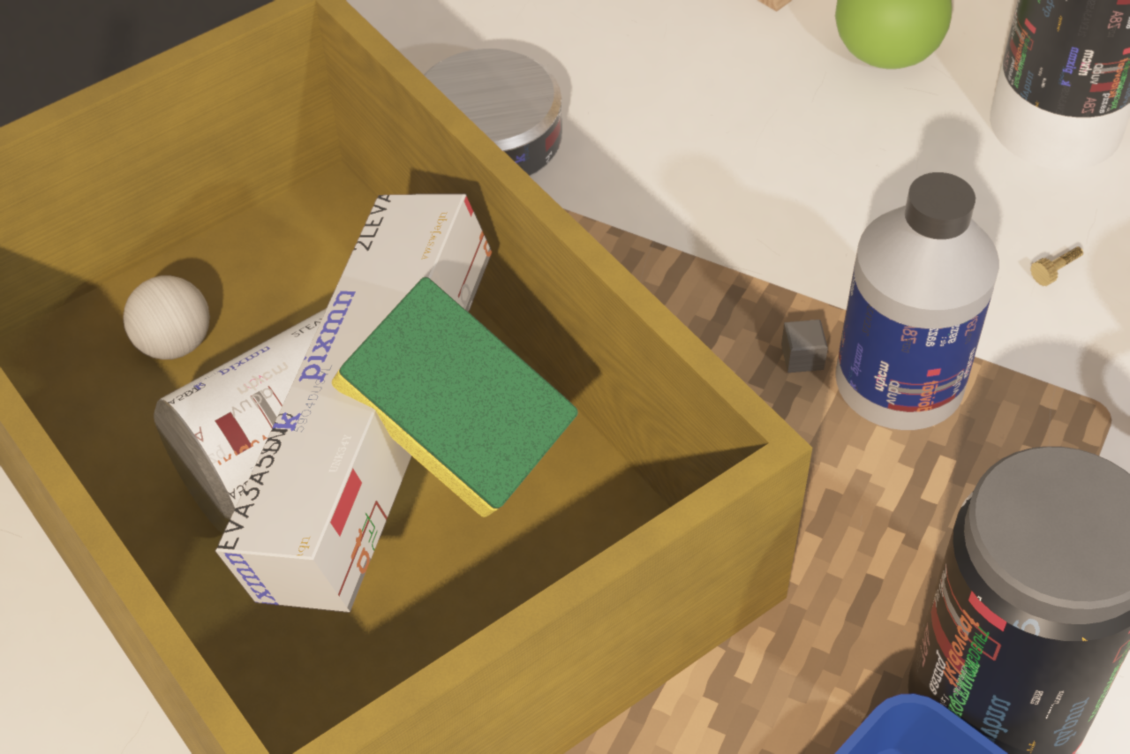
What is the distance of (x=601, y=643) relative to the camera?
688 millimetres

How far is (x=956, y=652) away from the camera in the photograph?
676mm

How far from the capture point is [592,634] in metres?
0.677

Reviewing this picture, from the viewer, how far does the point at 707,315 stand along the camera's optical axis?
0.894 meters

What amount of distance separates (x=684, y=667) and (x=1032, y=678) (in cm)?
16.8

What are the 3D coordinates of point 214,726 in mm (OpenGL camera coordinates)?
(-129, -128, -619)

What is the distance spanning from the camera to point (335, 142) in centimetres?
95.0

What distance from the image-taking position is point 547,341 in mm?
840

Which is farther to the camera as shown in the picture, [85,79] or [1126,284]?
[85,79]

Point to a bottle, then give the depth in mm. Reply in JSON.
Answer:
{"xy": [916, 306], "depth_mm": 774}

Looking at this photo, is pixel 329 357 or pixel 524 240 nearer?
pixel 329 357

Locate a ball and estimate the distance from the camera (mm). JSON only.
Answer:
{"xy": [166, 317], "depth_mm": 846}

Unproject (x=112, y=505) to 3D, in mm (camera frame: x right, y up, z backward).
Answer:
(-220, -62, -821)

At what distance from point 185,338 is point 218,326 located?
1.52 inches

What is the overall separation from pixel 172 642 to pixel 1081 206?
563mm

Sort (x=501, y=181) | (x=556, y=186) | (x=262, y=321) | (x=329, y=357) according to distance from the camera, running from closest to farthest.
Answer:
(x=329, y=357) < (x=501, y=181) < (x=262, y=321) < (x=556, y=186)

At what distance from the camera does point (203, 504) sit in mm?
800

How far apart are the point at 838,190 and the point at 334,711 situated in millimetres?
411

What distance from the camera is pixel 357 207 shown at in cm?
94.2
